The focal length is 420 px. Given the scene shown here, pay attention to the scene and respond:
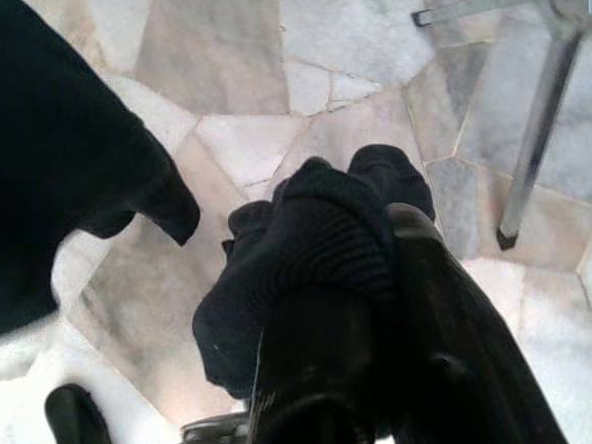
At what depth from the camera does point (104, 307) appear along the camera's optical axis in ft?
2.078

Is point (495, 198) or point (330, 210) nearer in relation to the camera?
point (330, 210)

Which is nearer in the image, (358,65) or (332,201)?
(332,201)

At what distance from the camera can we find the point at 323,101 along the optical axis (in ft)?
2.221

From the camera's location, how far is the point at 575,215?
64.9 centimetres

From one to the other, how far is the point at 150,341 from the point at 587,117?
0.776 metres

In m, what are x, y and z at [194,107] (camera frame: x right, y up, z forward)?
(-0.166, 0.188, 0.680)

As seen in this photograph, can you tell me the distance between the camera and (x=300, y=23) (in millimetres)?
697

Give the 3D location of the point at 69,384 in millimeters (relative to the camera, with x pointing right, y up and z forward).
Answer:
(-336, -242, 612)

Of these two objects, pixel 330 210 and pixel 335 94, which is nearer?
pixel 330 210

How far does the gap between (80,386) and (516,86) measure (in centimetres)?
82.8

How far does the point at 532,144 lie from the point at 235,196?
1.368 ft

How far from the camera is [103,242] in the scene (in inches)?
25.50

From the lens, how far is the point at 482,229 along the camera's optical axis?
64.6 centimetres

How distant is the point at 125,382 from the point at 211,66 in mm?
517

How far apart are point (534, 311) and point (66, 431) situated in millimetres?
705

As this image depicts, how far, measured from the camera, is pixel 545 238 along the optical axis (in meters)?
0.644

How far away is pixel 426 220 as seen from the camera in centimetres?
7.8

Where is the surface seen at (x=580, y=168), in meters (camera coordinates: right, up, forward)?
(0.452, 0.086, 0.659)

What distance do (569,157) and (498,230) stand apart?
0.173 m

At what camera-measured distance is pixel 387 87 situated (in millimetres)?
679
